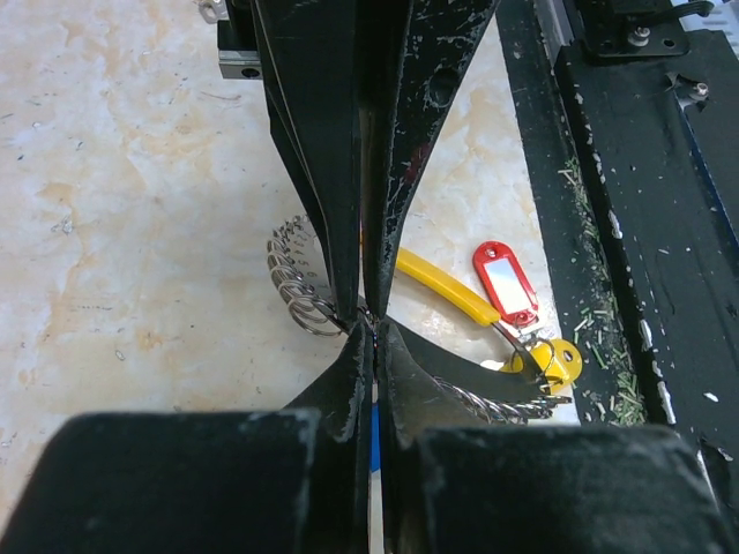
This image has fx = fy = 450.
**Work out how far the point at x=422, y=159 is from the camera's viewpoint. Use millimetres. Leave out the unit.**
120

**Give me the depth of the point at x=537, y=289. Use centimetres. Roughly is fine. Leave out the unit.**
24

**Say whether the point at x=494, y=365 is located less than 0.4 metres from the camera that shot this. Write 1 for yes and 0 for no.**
1

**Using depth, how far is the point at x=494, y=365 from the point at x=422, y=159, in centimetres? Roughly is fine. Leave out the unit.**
13

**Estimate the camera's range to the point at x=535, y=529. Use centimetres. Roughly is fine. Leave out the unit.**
3

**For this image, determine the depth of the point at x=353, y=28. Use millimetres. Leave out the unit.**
94

